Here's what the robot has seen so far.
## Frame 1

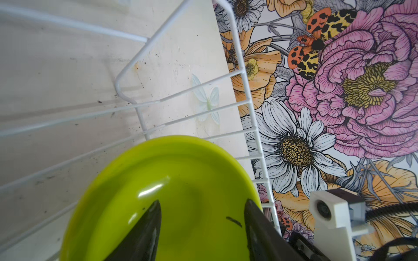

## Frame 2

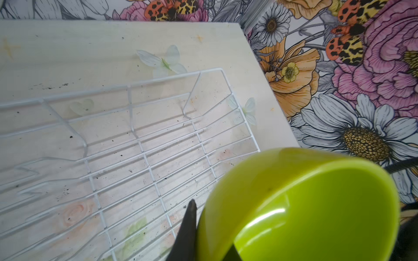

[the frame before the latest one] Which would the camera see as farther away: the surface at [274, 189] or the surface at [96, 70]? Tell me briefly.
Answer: The surface at [274, 189], I'd say.
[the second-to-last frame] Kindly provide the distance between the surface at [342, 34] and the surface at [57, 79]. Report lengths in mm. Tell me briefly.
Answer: 535 mm
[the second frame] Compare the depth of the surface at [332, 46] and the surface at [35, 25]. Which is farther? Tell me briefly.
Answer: The surface at [332, 46] is further away.
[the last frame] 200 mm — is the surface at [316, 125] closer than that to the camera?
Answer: No
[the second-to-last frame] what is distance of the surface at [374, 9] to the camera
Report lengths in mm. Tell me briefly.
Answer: The surface at [374, 9] sits about 317 mm away.
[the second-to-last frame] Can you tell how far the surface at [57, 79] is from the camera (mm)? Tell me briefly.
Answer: Somewhere near 115 mm.
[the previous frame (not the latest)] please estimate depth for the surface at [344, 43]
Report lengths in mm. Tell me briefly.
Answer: The depth is 354 mm.
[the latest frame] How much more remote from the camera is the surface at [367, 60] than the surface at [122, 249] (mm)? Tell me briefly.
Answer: The gap is 140 mm.
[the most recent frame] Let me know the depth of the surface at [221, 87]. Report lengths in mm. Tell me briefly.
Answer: It's 412 mm away.
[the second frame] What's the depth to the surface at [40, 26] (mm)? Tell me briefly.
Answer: Approximately 263 mm.
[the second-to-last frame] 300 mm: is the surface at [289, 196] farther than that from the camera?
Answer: Yes
